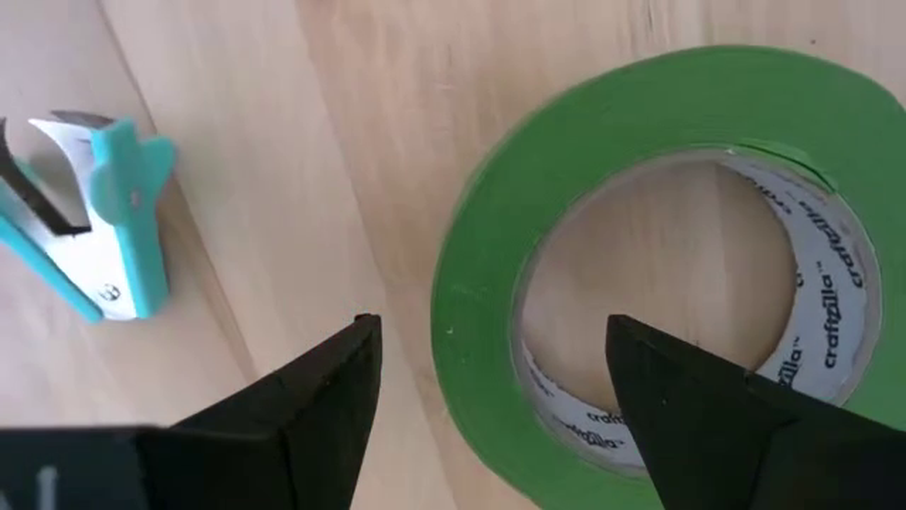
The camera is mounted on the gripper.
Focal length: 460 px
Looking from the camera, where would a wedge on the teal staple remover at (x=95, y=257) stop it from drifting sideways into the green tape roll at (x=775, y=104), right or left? right
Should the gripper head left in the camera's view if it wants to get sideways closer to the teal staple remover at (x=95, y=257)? yes
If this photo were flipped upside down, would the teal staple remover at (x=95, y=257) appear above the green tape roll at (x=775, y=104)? yes
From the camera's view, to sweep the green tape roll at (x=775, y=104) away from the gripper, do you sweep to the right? yes
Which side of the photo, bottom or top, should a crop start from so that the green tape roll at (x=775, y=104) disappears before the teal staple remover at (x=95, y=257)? top
